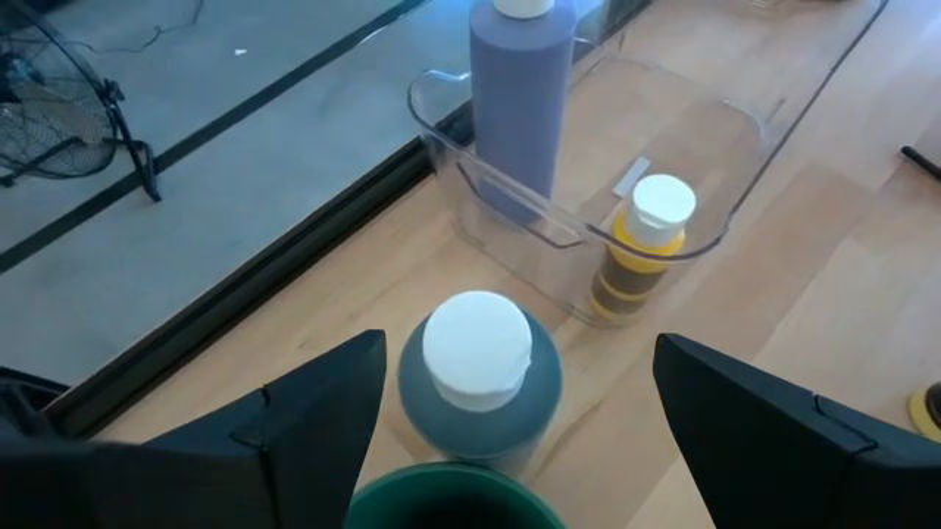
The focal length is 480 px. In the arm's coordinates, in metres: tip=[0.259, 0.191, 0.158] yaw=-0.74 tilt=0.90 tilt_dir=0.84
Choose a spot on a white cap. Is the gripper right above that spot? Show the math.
White cap: at (478, 335)
Going straight down, the gripper lands at: (517, 363)
Gap right in the image: about -0.010 m
Gap up in the image: about 0.008 m
Image right, in the arm's axes = (cos(yaw), sin(yaw)) = (cos(-0.74), sin(-0.74)) = (0.738, -0.674)
Image up, in the arm's axes = (-sin(yaw), cos(yaw)) = (0.674, 0.738)
Move = gap right * image right + gap up * image up = -0.010 * (0.738, -0.674) + 0.008 * (0.674, 0.738) = (-0.002, 0.013) m
Goal = tip + move = (0.259, 0.191) + (-0.002, 0.013) = (0.257, 0.204) m
Distance to move = sqrt((-0.002)^2 + 0.013^2) = 0.013 m
Lined up (within 0.02 m)? 0.013 < 0.02, so yes
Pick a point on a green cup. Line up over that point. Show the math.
Green cup: at (438, 494)
Going straight down, the gripper lands at: (517, 363)
Gap right in the image: about -0.024 m
Gap up in the image: about -0.023 m
Image right, in the arm's axes = (cos(yaw), sin(yaw)) = (cos(-0.74), sin(-0.74)) = (0.738, -0.674)
Image up, in the arm's axes = (-sin(yaw), cos(yaw)) = (0.674, 0.738)
Move = gap right * image right + gap up * image up = -0.024 * (0.738, -0.674) + (-0.023) * (0.674, 0.738) = (-0.033, -0.001) m
Goal = tip + move = (0.259, 0.191) + (-0.033, -0.001) = (0.226, 0.190) m
Distance to move = sqrt((-0.033)^2 + (-0.001)^2) = 0.033 m
Lined up before moving (within 0.02 m)? 0.033 >= 0.02, so no
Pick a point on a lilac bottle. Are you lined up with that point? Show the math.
Lilac bottle: at (521, 28)
Going straight down, the gripper lands at: (517, 363)
Gap right in the image: about 0.011 m
Gap up in the image: about 0.159 m
Image right, in the arm's axes = (cos(yaw), sin(yaw)) = (cos(-0.74), sin(-0.74)) = (0.738, -0.674)
Image up, in the arm's axes = (-sin(yaw), cos(yaw)) = (0.674, 0.738)
Move = gap right * image right + gap up * image up = 0.011 * (0.738, -0.674) + 0.159 * (0.674, 0.738) = (0.115, 0.110) m
Goal = tip + move = (0.259, 0.191) + (0.115, 0.110) = (0.374, 0.301) m
Distance to move = sqrt(0.115^2 + 0.110^2) = 0.159 m
Lined up (within 0.02 m)? 0.159 >= 0.02, so no
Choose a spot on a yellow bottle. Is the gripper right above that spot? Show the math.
Yellow bottle: at (649, 228)
Going straight down, the gripper lands at: (517, 363)
Gap right in the image: about 0.065 m
Gap up in the image: about 0.084 m
Image right, in the arm's axes = (cos(yaw), sin(yaw)) = (cos(-0.74), sin(-0.74)) = (0.738, -0.674)
Image up, in the arm's axes = (-sin(yaw), cos(yaw)) = (0.674, 0.738)
Move = gap right * image right + gap up * image up = 0.065 * (0.738, -0.674) + 0.084 * (0.674, 0.738) = (0.105, 0.018) m
Goal = tip + move = (0.259, 0.191) + (0.105, 0.018) = (0.364, 0.209) m
Distance to move = sqrt(0.105^2 + 0.018^2) = 0.107 m
Lined up (within 0.02 m)? 0.107 >= 0.02, so no
